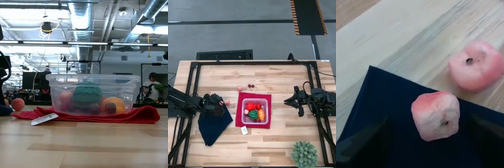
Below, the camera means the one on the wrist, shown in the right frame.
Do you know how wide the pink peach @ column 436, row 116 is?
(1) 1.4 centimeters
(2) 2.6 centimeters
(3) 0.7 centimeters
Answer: 2
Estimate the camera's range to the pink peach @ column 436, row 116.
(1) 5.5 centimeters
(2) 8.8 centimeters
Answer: 2
